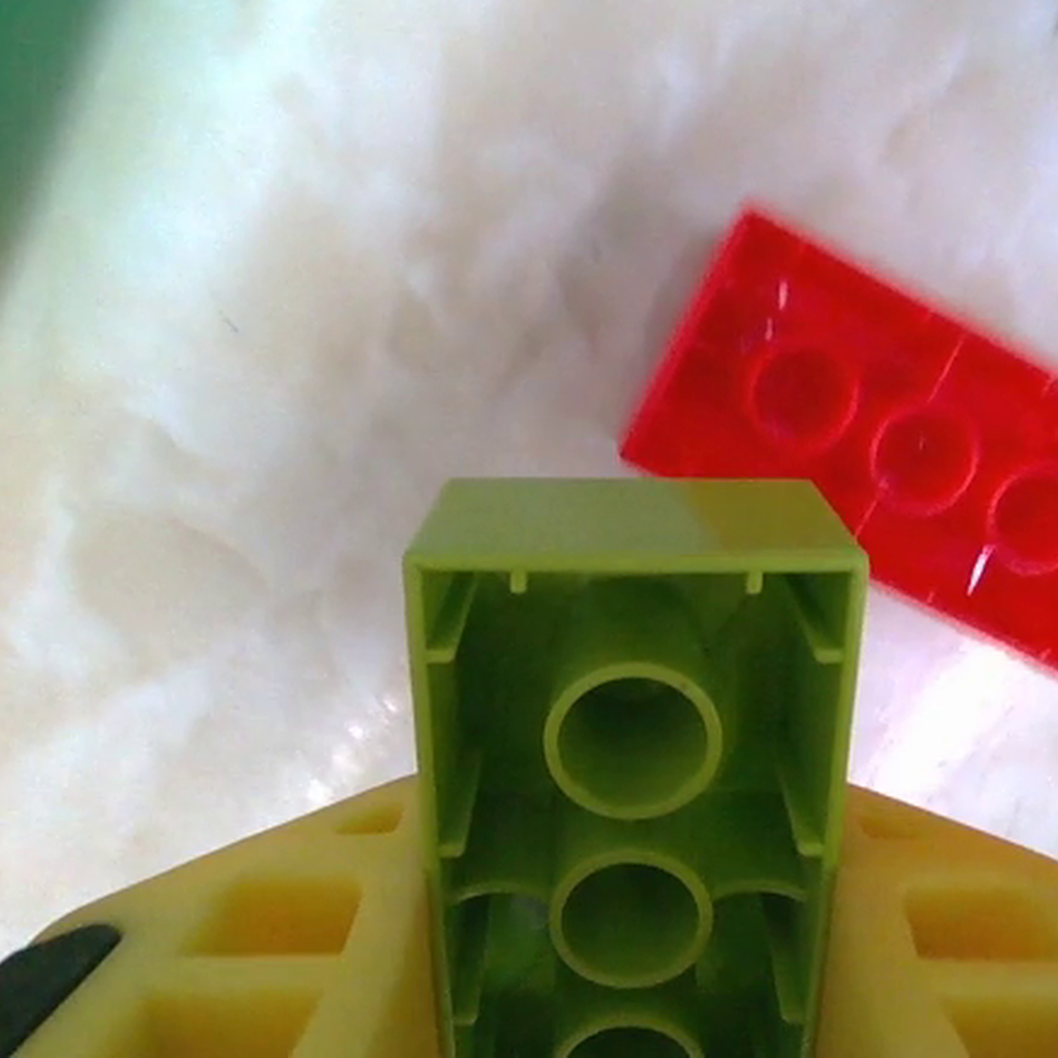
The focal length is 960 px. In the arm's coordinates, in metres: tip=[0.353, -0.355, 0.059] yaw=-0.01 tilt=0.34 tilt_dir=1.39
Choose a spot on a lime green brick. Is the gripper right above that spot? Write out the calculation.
Lime green brick: at (630, 621)
Going straight down, the gripper lands at: (628, 832)
Offset right in the image ≈ -0.001 m
Offset up in the image ≈ 0.026 m
Image right, in the arm's axes = (cos(yaw), sin(yaw)) = (cos(-0.01), sin(-0.01)) = (1.000, -0.010)
Image up, in the arm's axes = (-sin(yaw), cos(yaw)) = (0.010, 1.000)
Move = offset right · image right + offset up · image up = -0.001 · (1.000, -0.010) + 0.026 · (0.010, 1.000) = (-0.001, 0.026) m
Goal = tip + move = (0.353, -0.355) + (-0.001, 0.026) = (0.352, -0.329) m
Length of the move = √((-0.001)² + 0.026²) = 0.026 m
Lined up (within 0.02 m)? 0.026 ≥ 0.02, so no
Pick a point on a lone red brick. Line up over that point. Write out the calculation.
Lone red brick: at (923, 473)
Going straight down, the gripper lands at: (628, 832)
Offset right in the image ≈ 0.035 m
Offset up in the image ≈ 0.034 m
Image right, in the arm's axes = (cos(yaw), sin(yaw)) = (cos(-0.01), sin(-0.01)) = (1.000, -0.010)
Image up, in the arm's axes = (-sin(yaw), cos(yaw)) = (0.010, 1.000)
Move = offset right · image right + offset up · image up = 0.035 · (1.000, -0.010) + 0.034 · (0.010, 1.000) = (0.035, 0.034) m
Goal = tip + move = (0.353, -0.355) + (0.035, 0.034) = (0.388, -0.321) m
Length of the move = √(0.035² + 0.034²) = 0.049 m
Lined up before the move (within 0.02 m)? 0.049 ≥ 0.02, so no
